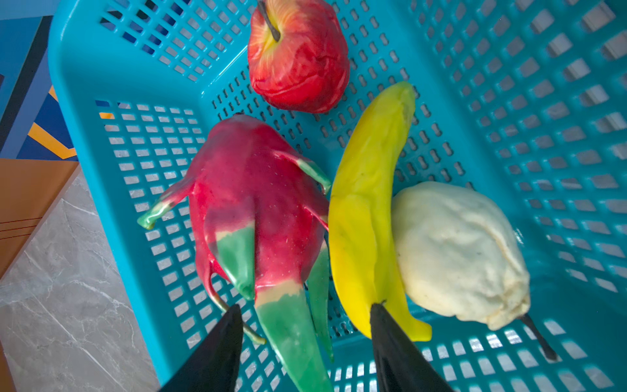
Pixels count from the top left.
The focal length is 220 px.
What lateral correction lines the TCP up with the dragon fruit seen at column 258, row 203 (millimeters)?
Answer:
left 25 millimetres
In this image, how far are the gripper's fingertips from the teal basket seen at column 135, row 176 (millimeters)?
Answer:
164 millimetres
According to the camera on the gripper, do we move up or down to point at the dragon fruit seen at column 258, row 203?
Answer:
up
